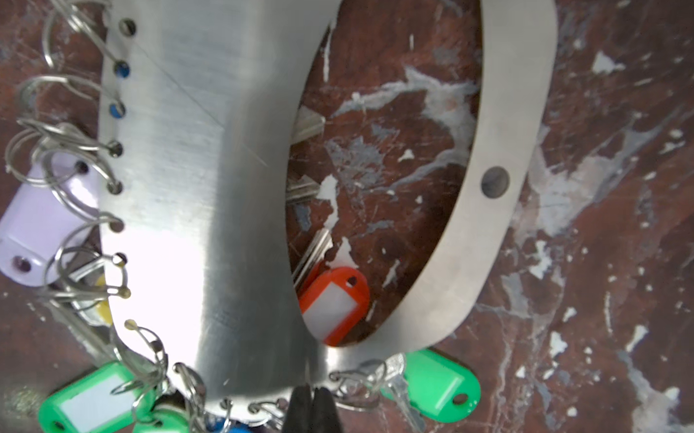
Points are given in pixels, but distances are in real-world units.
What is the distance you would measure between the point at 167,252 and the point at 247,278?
2.4 centimetres

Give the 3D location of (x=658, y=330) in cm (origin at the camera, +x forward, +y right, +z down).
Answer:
(13.3, 10.9, 3.8)

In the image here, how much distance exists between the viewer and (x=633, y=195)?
0.12 meters

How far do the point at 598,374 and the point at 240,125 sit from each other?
0.494 ft

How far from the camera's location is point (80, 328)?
0.337 ft

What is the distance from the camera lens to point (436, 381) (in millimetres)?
124

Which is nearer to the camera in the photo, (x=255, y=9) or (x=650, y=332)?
(x=255, y=9)

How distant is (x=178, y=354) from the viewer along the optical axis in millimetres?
96

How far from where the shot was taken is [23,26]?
83mm

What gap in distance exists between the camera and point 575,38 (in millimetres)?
104

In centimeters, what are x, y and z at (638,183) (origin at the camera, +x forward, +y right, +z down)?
(11.8, 9.1, -1.0)

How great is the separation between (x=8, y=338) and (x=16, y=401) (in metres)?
0.03

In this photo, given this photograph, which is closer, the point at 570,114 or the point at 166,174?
the point at 166,174

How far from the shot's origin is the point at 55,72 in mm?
86

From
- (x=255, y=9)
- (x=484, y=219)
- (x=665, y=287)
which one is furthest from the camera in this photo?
(x=665, y=287)

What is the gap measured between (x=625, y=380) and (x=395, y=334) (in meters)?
0.09

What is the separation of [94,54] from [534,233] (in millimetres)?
145

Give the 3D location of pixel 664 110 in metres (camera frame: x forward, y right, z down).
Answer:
(0.113, 0.095, -0.030)

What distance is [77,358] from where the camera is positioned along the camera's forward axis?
0.11 m

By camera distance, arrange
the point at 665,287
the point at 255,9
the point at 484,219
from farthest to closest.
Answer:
the point at 665,287 → the point at 484,219 → the point at 255,9

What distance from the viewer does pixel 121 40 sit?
0.08 m

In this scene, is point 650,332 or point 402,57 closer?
point 402,57
